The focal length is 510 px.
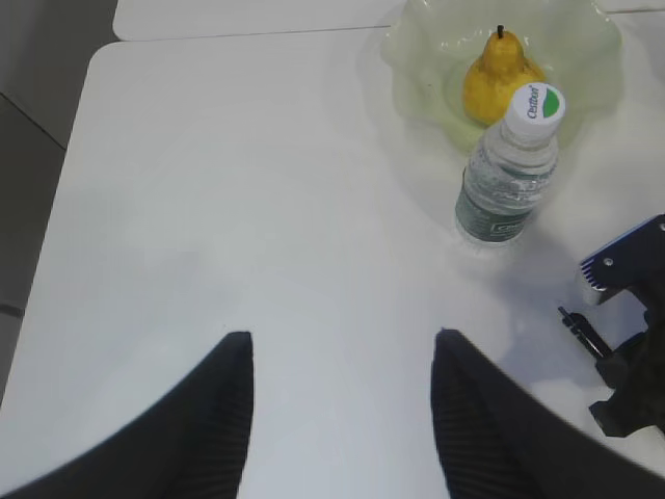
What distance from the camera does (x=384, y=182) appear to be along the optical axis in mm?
494

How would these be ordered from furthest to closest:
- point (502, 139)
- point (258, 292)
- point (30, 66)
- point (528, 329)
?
point (30, 66) > point (258, 292) > point (528, 329) > point (502, 139)

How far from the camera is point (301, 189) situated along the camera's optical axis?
19.68 inches

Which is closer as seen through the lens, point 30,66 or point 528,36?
point 528,36

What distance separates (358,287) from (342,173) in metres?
0.12

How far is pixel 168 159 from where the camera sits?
1.742 feet

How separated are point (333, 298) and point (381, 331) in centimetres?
5.1

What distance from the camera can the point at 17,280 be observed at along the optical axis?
101.8cm

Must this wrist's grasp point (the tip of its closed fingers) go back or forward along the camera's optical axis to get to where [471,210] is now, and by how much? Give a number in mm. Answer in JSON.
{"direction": "forward", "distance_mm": 281}

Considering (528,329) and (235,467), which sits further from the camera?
(528,329)

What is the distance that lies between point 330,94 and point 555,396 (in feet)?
1.16

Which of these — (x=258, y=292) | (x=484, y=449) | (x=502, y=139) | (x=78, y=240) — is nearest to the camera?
(x=484, y=449)

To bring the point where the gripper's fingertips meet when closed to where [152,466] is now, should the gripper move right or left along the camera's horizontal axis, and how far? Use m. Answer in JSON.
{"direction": "left", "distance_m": 0.026}

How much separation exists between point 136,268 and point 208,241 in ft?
0.23

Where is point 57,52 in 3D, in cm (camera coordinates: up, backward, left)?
(38.2, -109.4, 58.5)

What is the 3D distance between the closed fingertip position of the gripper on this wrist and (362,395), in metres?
0.32

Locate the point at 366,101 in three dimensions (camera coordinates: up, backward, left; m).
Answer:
(0.137, -0.534, -0.034)

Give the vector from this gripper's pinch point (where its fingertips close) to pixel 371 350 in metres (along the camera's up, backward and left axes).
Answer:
(-0.068, -0.311, -0.030)

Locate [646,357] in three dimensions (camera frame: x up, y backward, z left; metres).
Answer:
(-0.069, -0.285, -0.173)

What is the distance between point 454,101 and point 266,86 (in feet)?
0.66

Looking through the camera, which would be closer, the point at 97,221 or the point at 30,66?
the point at 97,221

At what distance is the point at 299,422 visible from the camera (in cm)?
41.6

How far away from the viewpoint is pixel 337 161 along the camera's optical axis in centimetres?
50.9

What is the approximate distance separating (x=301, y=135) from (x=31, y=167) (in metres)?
0.83

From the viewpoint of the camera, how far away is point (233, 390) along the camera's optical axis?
0.325 ft

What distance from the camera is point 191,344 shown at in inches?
17.76

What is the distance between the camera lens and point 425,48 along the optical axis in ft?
1.73
